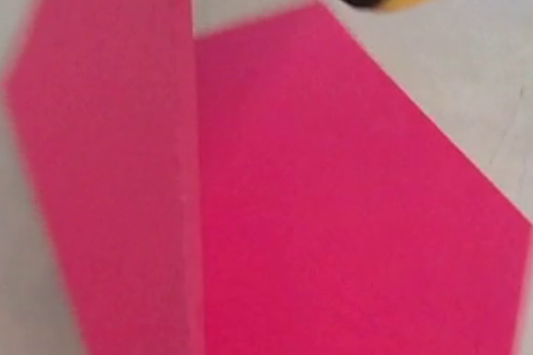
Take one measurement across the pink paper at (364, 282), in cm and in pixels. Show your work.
Actual size ≈ 7.3 cm
Edge pixels: (205, 287), (522, 278)
Size in the image = √((522 − 205)² + (287 − 278)²) = 317 px
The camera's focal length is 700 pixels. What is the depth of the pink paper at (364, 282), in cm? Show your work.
Distance = focal length × actual size / size in the image = 700 × 7.3 / 317 = 16.1 cm
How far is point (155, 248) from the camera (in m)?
0.158
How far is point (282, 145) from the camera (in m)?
0.172
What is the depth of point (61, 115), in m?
0.179
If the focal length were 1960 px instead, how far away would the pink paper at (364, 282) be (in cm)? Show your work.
Distance = focal length × actual size / size in the image = 1960 × 7.3 / 317 = 45.1 cm
